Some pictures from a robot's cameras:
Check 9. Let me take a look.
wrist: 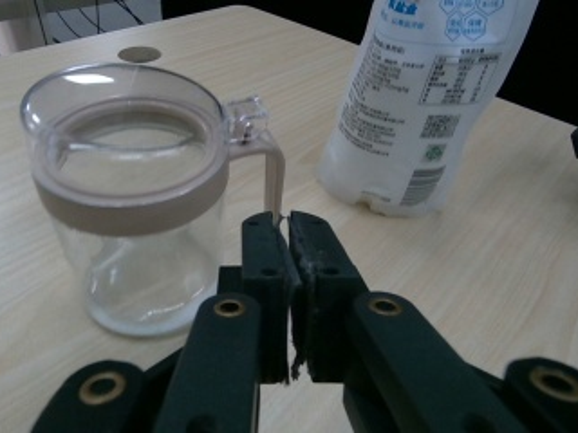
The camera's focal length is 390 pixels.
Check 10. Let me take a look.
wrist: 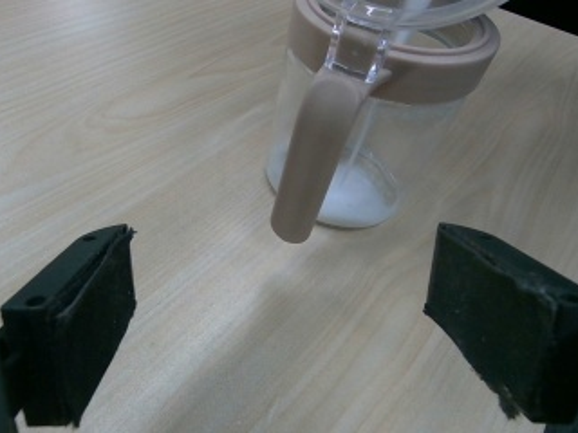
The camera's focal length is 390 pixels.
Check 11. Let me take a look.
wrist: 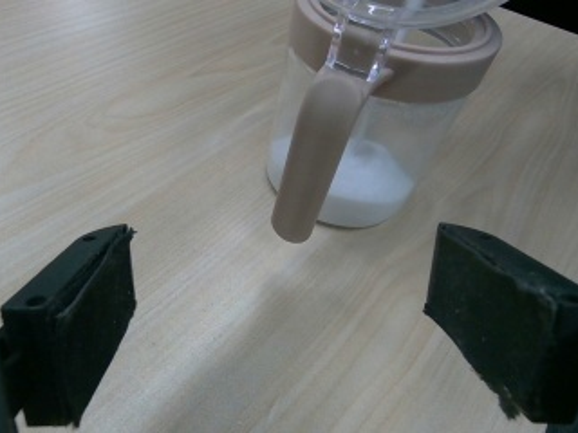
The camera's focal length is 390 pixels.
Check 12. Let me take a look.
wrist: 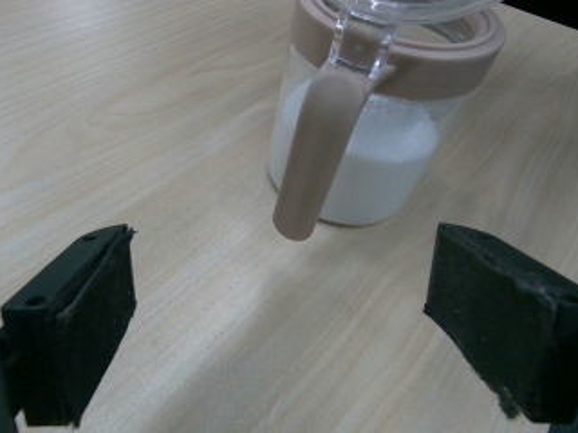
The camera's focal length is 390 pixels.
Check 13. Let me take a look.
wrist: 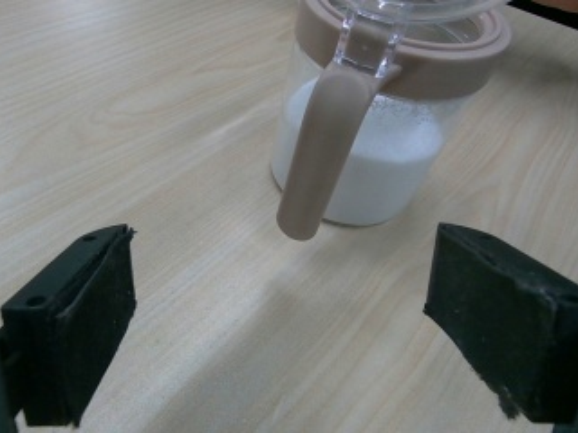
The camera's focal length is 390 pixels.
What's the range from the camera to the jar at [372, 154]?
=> 16.4 cm
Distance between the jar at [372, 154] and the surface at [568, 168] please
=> 17.8 cm
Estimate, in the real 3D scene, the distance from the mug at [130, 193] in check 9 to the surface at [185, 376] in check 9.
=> 9.6 cm
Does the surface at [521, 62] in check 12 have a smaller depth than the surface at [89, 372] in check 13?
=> no
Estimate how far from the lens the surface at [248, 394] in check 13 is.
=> 14.1 cm
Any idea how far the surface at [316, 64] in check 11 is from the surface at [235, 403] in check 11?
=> 12.6 cm
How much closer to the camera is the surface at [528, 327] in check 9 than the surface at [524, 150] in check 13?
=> 4.0 cm
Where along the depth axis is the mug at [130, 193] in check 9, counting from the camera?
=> 13.5 cm
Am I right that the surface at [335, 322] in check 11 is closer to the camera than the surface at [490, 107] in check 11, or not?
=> yes
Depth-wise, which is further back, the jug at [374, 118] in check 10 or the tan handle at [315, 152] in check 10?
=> the jug
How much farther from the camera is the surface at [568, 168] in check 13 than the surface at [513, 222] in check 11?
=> 4.0 cm
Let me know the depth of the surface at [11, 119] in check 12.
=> 20.8 cm
